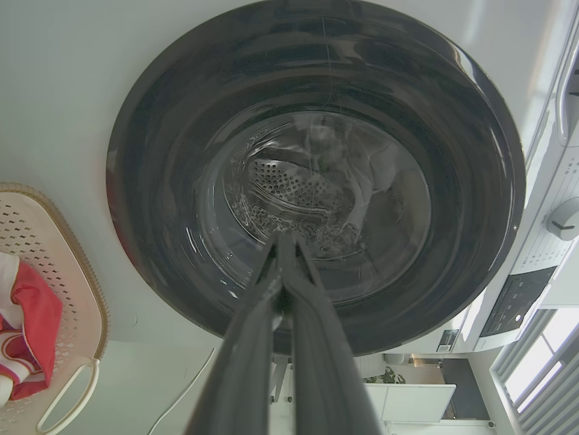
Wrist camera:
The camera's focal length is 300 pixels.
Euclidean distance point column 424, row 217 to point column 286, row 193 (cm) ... 17.8
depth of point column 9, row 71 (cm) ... 31.7
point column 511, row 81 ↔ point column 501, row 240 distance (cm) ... 16.3
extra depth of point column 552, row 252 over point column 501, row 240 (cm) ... 6.7
